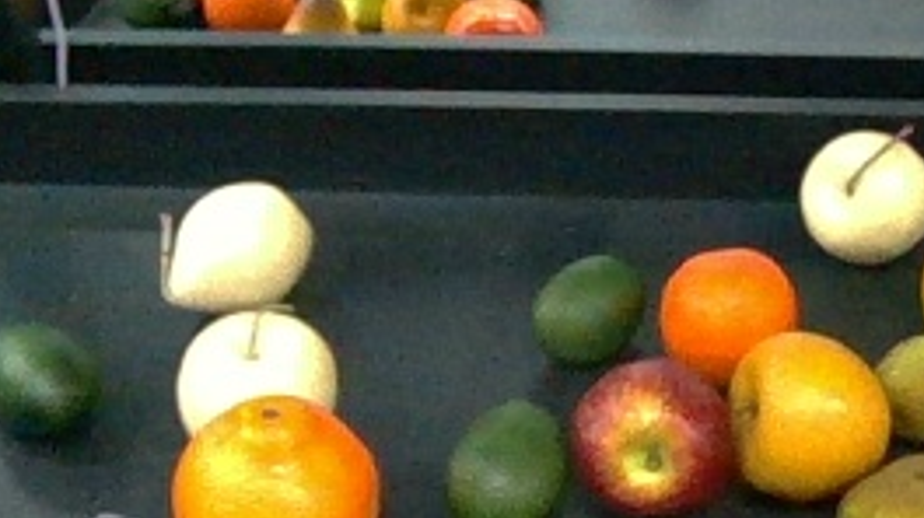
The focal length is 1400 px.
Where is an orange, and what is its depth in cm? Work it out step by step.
Pixel: (274, 495)
Endpoints: (173, 502), (379, 502)
Apparent span = 379 − 173 = 206 px
Actual span ≈ 9.4 cm
Depth = focal length × actual span ÷ apparent span = 1400 × 9.4 ÷ 206 = 63.9 cm
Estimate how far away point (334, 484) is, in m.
0.639
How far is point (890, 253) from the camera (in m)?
0.924
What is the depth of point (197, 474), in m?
0.636
